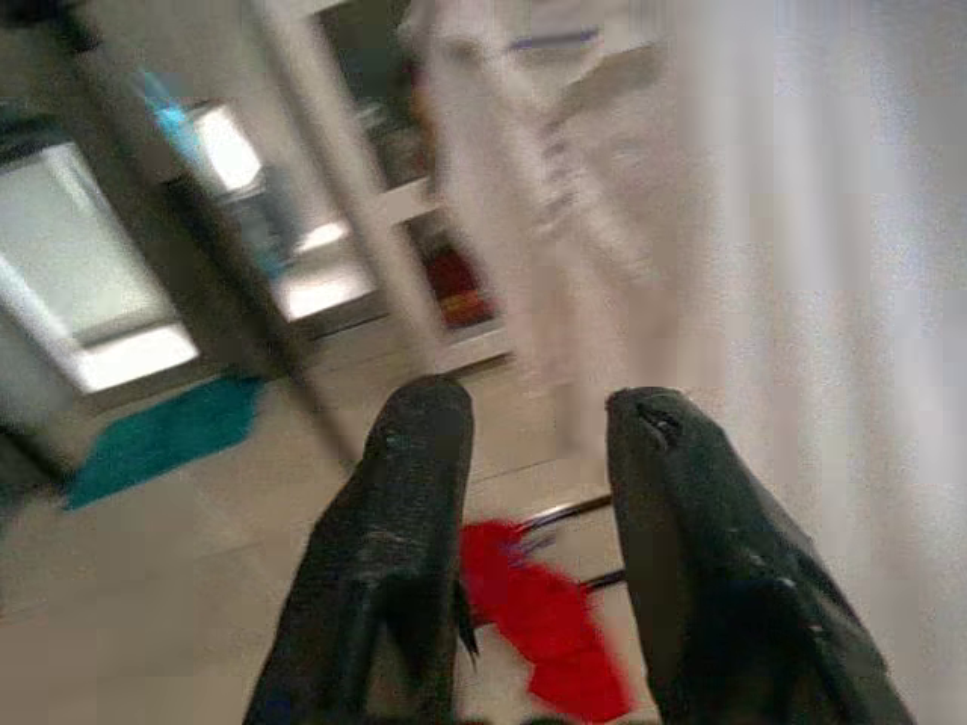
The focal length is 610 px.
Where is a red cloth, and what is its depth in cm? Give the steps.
Position in the image: (538, 610)
Edges: (512, 644), (585, 592)
Size in pixels = √((585 − 512)² + (644 − 592)²) = 90 px
True size ≈ 12.1 cm
Depth = focal length × true size / size in pixels = 610 × 12.1 / 90 = 82.0 cm
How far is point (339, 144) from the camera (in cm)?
107.4
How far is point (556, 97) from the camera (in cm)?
53.9
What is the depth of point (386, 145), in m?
1.005
